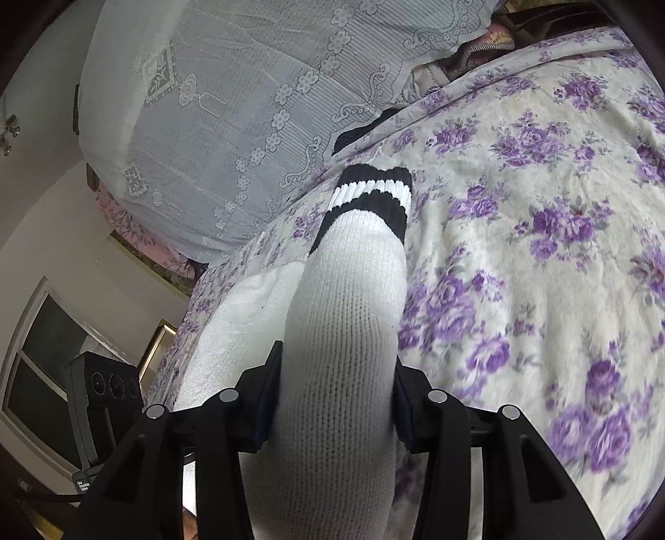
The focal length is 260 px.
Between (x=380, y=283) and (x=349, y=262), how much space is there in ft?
0.054

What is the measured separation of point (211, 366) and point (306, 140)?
1.677 feet

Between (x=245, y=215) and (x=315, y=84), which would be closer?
(x=315, y=84)

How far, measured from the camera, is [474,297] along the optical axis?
122 mm

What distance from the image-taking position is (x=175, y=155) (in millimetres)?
586

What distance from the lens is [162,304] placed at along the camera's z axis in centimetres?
144.8

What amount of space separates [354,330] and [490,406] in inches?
2.64

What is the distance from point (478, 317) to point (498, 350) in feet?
0.073

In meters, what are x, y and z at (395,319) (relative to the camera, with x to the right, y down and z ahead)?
(0.026, 0.015, 0.106)

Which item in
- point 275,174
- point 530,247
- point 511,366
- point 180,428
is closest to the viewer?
point 180,428

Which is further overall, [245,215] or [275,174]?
[245,215]

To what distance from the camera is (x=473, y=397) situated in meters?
0.092

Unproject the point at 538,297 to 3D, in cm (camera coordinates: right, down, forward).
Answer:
(9.4, 0.7, 9.1)

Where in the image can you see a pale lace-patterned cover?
[233,108]

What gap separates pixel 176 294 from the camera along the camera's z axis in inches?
60.43

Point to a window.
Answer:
(38, 353)

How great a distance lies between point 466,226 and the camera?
15.5 centimetres

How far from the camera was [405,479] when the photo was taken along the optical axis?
0.087 meters

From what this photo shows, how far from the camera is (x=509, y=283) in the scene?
0.351 ft
